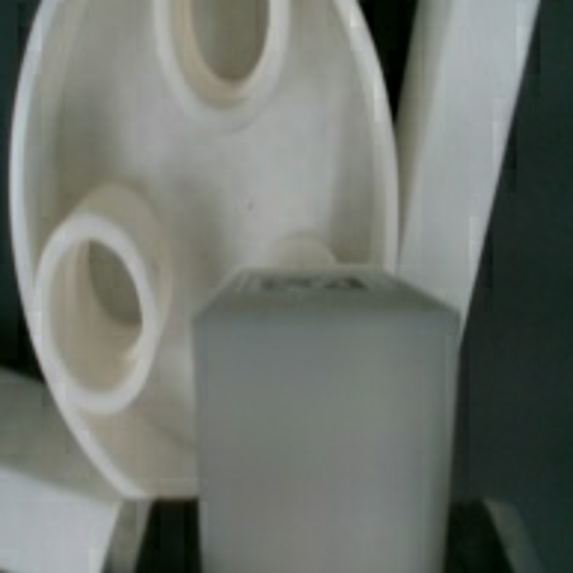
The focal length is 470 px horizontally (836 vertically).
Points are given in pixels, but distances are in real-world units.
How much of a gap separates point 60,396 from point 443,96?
109mm

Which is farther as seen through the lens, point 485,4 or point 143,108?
point 143,108

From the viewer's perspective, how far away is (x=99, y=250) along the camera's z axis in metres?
0.142

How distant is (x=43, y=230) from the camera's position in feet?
0.426

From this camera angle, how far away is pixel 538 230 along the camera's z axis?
0.155 meters

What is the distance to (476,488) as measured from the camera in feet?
0.566

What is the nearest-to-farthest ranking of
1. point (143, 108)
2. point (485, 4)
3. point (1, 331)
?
point (485, 4)
point (143, 108)
point (1, 331)

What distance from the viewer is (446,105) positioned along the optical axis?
11.5 centimetres

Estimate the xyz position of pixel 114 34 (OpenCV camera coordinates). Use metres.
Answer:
(-0.047, -0.039, 0.129)

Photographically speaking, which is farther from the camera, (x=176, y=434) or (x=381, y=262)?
(x=176, y=434)

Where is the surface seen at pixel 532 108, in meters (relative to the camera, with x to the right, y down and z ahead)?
(0.077, -0.031, 0.147)

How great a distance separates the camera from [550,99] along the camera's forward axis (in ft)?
0.482

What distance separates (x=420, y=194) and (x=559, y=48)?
61mm

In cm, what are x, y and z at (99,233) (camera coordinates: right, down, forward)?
(-4.9, -0.8, 12.2)

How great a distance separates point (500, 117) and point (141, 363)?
0.326 feet

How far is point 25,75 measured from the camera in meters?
0.117

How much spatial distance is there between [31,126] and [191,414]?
0.211 ft

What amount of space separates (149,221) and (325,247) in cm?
5.1

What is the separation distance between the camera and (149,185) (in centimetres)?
13.8

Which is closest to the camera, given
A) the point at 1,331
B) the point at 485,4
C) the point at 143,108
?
the point at 485,4

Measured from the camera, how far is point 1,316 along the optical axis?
0.158 meters

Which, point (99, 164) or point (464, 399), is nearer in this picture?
point (99, 164)

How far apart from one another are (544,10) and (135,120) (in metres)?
0.123
